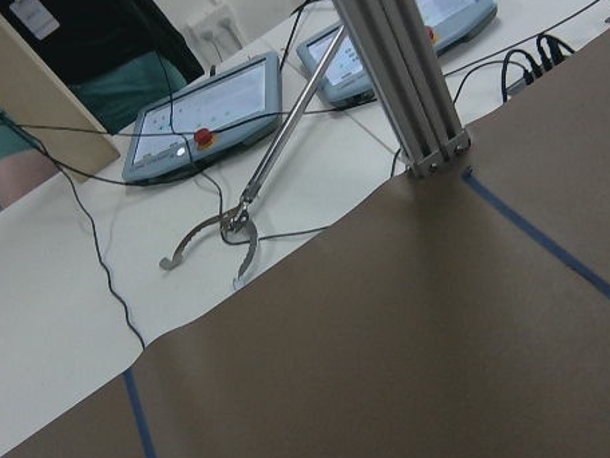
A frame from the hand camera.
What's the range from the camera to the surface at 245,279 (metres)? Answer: 0.815 metres
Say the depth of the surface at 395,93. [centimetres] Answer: 56.7 centimetres
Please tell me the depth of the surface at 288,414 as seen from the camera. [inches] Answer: 21.1 inches
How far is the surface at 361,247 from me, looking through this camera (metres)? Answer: 0.620 metres
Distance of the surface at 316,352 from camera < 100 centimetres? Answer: Yes
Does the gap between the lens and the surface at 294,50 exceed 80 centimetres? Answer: Yes
